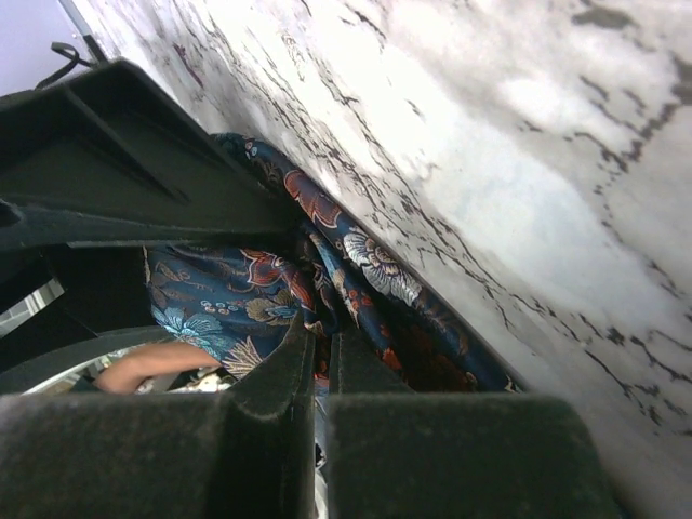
Query: which one closer to camera, point (300, 401) or point (150, 64)? Answer in a sentence.
Result: It's point (300, 401).
Query: which one closer to camera, point (589, 424) or point (589, 477)? Answer in a sentence.
Result: It's point (589, 477).
Query: Please tell me the depth of point (546, 328) as seen from the camera. A rough figure will do. Tell me briefly.
Result: Depth: 3 inches.
Query: Please compute the straight-line distance between point (576, 263) and point (150, 64). A rough figure will do. Tell me briefly.
Result: About 11 inches, straight-line.
